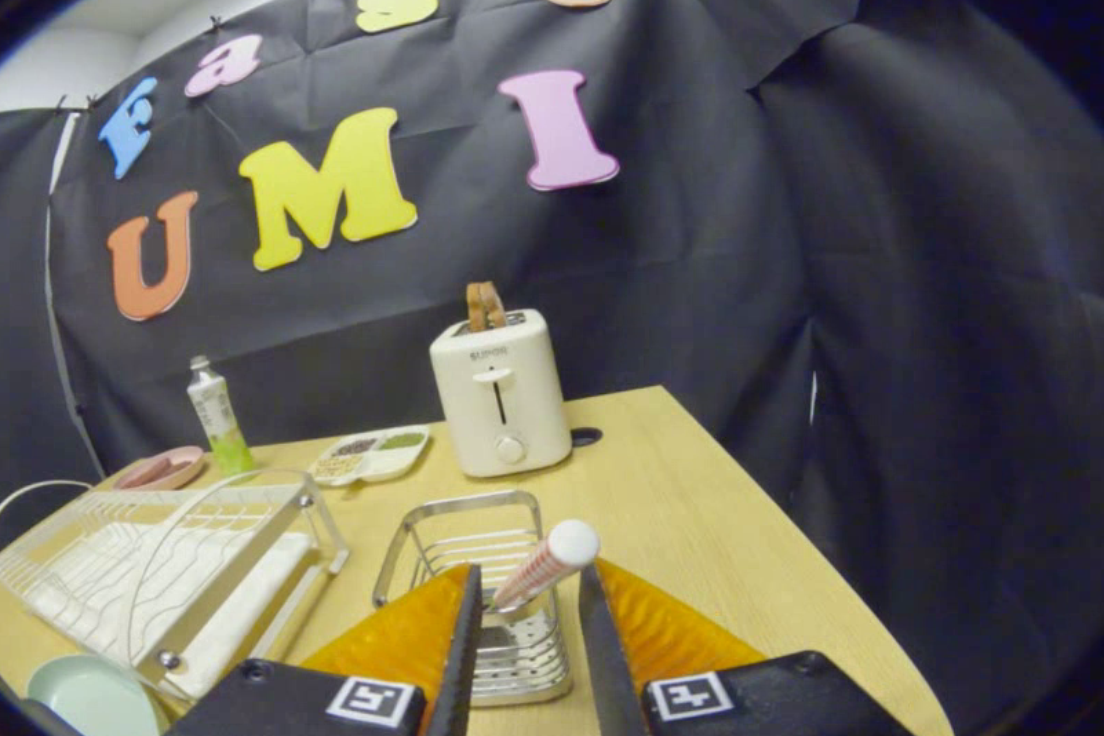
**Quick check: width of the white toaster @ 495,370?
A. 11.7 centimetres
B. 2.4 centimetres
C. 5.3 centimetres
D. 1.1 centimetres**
A

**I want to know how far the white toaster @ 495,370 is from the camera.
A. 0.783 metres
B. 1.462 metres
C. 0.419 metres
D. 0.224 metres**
C

